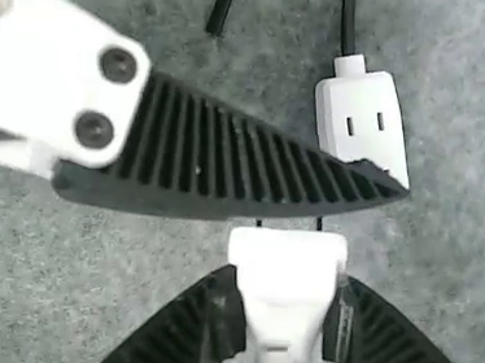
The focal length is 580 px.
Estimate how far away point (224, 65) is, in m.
0.22
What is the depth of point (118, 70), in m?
0.10
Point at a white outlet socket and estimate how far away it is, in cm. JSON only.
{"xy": [361, 127], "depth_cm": 22.0}
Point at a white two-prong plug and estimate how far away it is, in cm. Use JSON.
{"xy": [282, 340], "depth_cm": 12.4}
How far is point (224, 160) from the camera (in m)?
0.12
